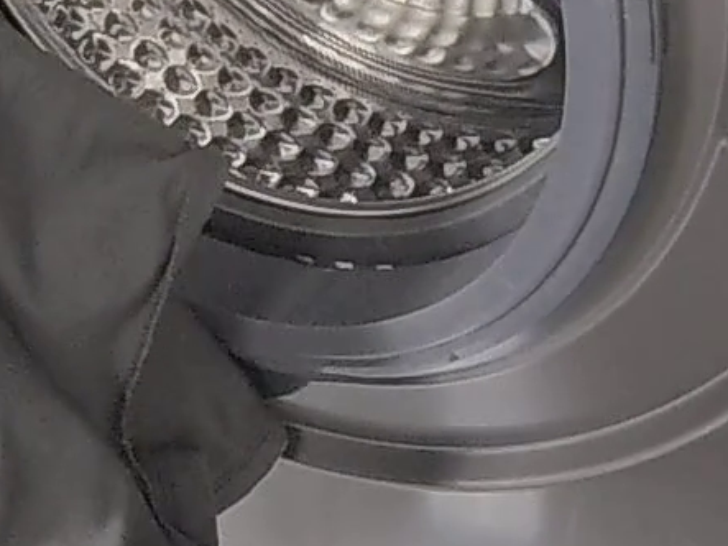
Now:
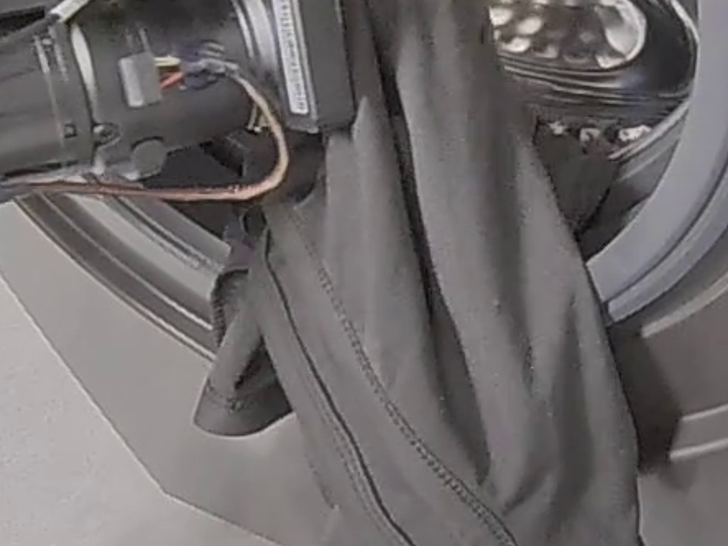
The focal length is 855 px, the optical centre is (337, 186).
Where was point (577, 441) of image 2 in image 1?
moved
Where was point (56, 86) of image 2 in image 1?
moved
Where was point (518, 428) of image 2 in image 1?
moved
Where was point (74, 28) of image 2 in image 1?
moved
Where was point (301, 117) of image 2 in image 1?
moved
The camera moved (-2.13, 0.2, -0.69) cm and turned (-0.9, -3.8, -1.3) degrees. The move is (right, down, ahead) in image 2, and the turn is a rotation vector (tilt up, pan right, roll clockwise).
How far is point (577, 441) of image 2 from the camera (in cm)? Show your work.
In image 1: it moved, so can't triangulate
Depth ≈ 28.4 cm
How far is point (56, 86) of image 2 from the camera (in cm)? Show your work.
In image 1: it moved, so can't triangulate
Depth ≈ 25.2 cm
